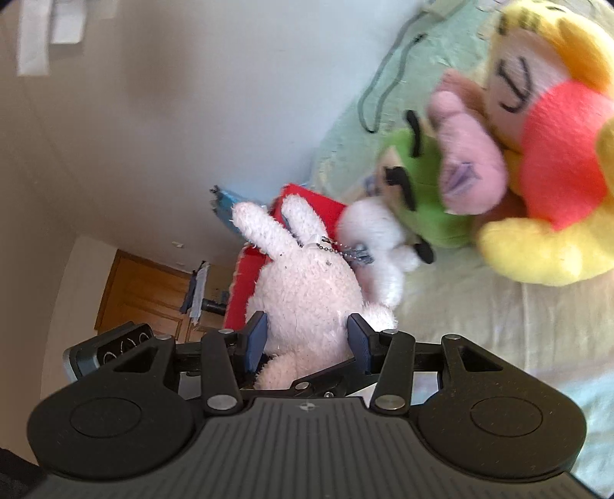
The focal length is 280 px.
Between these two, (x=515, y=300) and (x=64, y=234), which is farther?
(x=64, y=234)

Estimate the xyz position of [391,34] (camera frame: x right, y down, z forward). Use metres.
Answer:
(0.170, -0.450, 0.460)

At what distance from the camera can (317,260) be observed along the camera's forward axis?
0.495 feet

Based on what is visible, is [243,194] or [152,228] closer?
[243,194]

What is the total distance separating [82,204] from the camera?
4.909 feet

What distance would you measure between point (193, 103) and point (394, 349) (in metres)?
0.883

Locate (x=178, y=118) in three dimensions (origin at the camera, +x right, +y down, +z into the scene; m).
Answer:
(-0.426, -0.423, 0.792)

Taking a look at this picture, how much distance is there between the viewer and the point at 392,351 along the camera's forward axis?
0.082 meters

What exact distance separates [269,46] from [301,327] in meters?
0.659

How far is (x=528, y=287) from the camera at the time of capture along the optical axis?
139mm

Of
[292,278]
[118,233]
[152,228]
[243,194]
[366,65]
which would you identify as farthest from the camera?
[118,233]

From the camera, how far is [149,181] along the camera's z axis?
1169 mm

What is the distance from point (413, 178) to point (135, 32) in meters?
0.792

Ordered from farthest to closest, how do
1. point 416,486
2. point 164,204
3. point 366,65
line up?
point 164,204
point 366,65
point 416,486

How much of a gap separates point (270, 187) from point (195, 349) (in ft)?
3.429

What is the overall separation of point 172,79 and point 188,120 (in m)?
0.169

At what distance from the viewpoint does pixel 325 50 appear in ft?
1.755

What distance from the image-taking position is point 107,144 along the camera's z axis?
92.4 centimetres

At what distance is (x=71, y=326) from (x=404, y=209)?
107.42 inches

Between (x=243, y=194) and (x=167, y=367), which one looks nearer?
(x=167, y=367)

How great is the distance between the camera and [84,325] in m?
1.828

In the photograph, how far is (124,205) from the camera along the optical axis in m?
1.424

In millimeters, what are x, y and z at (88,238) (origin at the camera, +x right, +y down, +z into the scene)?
(-2042, -102, 2061)
